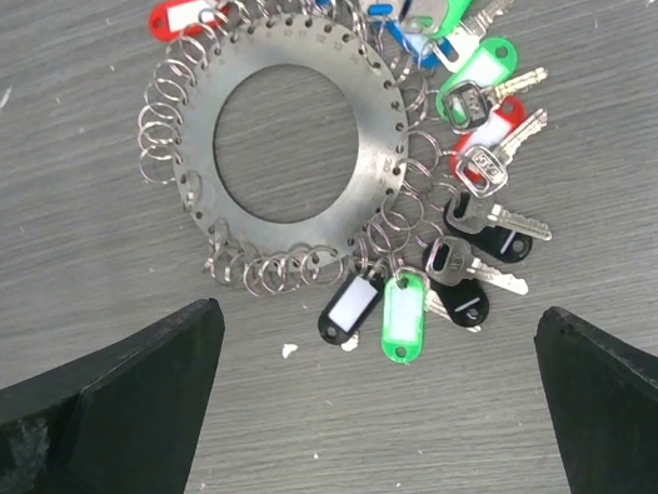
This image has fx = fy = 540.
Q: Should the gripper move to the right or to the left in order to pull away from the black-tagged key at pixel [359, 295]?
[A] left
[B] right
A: B
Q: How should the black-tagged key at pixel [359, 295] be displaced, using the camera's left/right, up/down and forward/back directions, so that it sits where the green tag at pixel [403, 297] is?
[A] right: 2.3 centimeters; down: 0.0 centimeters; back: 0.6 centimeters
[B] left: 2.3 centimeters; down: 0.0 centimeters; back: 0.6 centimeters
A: A
